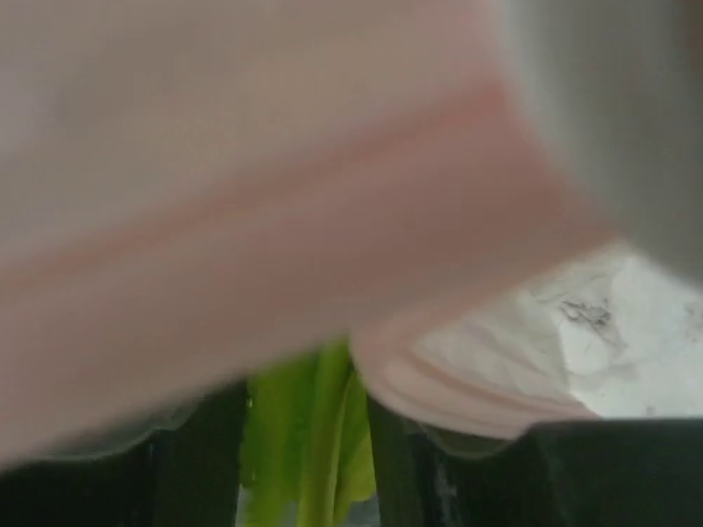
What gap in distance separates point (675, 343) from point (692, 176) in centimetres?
11.1

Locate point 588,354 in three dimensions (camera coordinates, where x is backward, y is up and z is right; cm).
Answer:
(-25.9, -4.2, 10.9)

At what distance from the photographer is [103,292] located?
14.0cm

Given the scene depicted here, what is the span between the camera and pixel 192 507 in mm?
75

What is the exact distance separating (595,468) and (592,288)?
235 millimetres

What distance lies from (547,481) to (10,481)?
0.038 m

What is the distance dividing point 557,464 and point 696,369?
0.782 feet

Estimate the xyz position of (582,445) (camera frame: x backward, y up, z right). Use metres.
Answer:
(-0.034, -0.011, 0.014)

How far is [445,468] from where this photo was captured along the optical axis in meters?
0.043

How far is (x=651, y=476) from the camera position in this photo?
1.29 inches

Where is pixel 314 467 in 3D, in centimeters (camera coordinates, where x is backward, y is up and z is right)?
(-9.2, -3.4, -0.6)

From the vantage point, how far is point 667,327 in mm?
234

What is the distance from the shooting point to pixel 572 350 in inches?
10.38

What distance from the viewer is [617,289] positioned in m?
0.242

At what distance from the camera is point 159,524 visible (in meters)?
0.061

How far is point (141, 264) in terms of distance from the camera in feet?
0.458

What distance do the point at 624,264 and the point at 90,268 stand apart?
0.677 ft
